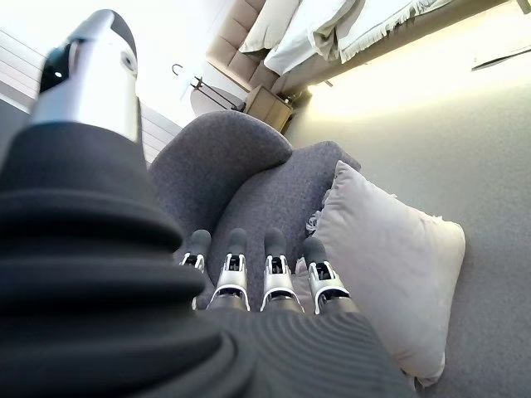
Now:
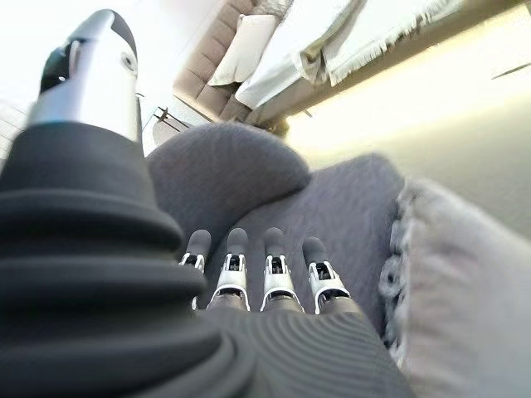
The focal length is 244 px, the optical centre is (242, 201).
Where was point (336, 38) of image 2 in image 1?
[347, 19]
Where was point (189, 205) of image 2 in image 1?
[209, 169]
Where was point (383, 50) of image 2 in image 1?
[384, 35]
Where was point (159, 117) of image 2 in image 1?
[195, 86]
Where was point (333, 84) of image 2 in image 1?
[343, 62]
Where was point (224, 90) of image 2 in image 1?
[254, 57]
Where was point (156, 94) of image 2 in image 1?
[191, 65]
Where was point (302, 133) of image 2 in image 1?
[322, 101]
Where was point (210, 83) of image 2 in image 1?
[241, 50]
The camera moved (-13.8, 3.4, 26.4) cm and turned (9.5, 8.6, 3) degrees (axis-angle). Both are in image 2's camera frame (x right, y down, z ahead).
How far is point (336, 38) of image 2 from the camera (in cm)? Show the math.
In image 1: (347, 19)
Lens distortion: small
Without the rotation = (347, 19) rotated by (-9.5, -8.6, -3) degrees = (291, 78)
Shift in x = 291 - 336 = -45 px
Pixels from centre = 291 - 242 = 49 px
Depth = (focal length * move right - pixels from centre * move ahead) / shift = (244 * (-13.8) - 49 * 26.4) / (-45) = (-3367.2 - 1293.6) / (-45) = -4660.8 / (-45) = 103.6 cm
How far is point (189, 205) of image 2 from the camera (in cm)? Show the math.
In image 1: (209, 169)
Lens distortion: small
Without the rotation = (209, 169) rotated by (-9.5, -8.6, -3) degrees = (170, 212)
Shift in x = 170 - 189 = -19 px
Pixels from centre = 170 - 242 = -72 px
Depth = (focal length * move right - pixels from centre * move ahead) / shift = (244 * (-13.8) - (-72) * 26.4) / (-19) = (-3367.2 - (-1900.8)) / (-19) = -1466.4 / (-19) = 77.2 cm
